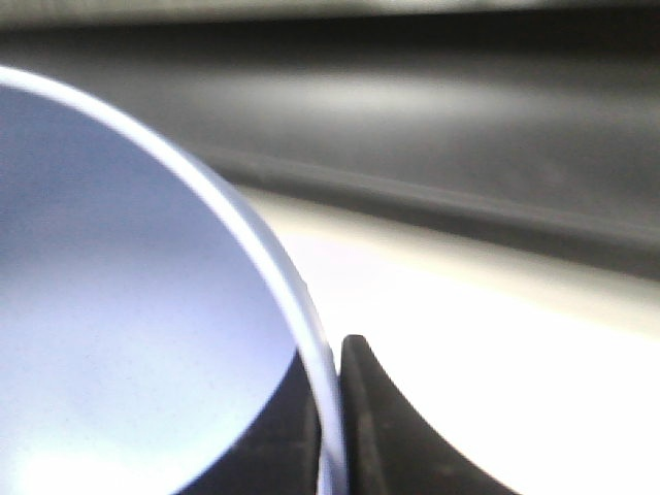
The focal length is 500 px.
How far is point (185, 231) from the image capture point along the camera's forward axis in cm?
13.6

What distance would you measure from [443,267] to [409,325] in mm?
50

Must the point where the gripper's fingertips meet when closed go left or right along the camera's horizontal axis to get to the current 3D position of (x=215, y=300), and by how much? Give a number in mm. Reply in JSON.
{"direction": "left", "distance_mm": 34}

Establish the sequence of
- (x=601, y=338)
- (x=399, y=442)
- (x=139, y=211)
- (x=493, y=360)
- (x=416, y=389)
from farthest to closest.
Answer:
(x=416, y=389)
(x=493, y=360)
(x=601, y=338)
(x=139, y=211)
(x=399, y=442)

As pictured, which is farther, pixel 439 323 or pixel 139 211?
pixel 439 323

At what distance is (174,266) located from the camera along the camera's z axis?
0.14 m

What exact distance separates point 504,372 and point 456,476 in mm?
295

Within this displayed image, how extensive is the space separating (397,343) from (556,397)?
108 mm

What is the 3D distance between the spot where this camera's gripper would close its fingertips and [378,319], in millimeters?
261

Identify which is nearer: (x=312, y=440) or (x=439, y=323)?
(x=312, y=440)

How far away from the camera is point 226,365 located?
0.14 m

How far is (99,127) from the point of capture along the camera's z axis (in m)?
0.12

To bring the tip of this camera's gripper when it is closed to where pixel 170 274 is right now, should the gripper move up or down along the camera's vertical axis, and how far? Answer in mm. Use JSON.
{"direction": "up", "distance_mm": 21}

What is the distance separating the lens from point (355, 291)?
38.1 cm

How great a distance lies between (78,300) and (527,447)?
0.986 feet

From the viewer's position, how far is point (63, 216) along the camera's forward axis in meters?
0.14

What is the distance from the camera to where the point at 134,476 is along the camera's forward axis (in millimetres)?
149

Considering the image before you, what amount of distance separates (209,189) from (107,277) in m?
0.06

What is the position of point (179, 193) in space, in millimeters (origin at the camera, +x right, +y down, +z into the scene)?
(-40, -11, 130)

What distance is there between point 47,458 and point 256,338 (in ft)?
0.24

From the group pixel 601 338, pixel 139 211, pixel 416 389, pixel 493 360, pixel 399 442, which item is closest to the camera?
pixel 399 442

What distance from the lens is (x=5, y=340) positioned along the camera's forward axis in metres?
0.15

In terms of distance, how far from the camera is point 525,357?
0.33m

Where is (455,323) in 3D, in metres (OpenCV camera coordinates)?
(0.083, 0.059, 0.347)

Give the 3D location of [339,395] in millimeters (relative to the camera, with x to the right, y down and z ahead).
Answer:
(1, 30, 94)

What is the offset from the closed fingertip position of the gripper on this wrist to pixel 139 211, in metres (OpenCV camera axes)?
(-0.053, -0.039, 0.019)
